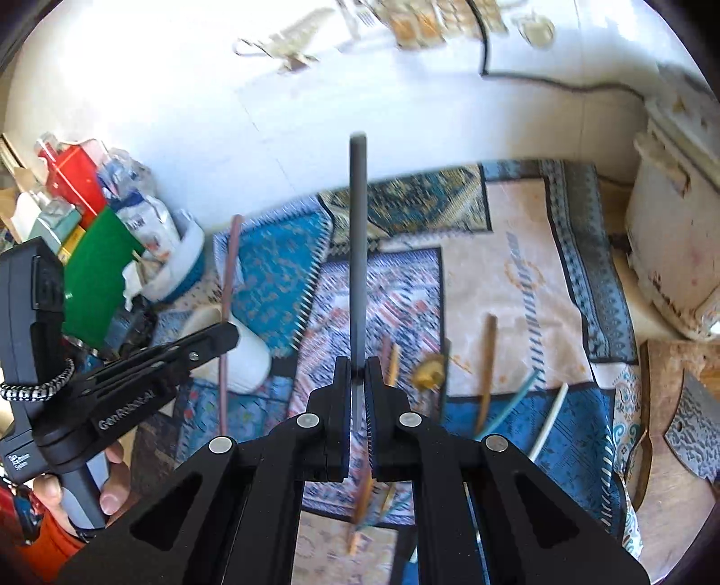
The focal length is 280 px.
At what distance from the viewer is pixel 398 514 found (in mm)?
202

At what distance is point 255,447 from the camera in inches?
2.72

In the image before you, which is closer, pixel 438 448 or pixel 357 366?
pixel 438 448

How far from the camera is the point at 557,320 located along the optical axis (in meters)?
0.240

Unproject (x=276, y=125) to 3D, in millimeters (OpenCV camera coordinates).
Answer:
(-104, -236, 320)

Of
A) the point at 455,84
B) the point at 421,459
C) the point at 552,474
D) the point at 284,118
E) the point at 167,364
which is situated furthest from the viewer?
the point at 284,118

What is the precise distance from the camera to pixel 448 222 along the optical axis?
369 millimetres

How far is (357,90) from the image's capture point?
0.867 feet

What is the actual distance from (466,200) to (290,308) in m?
0.293

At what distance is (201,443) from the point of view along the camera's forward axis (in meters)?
0.312

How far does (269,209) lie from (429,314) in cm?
33.3

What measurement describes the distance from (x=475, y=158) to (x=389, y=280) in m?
0.205

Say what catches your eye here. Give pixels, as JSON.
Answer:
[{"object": "grey chopstick", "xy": [358, 234]}]

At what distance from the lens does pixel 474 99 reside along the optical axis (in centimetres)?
24.2

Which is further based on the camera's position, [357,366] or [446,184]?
[446,184]

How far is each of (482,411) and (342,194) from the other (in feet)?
1.110

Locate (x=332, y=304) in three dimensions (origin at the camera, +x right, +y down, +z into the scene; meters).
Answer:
(-0.026, 0.010, 0.361)

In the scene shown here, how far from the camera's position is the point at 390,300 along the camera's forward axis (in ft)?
1.098
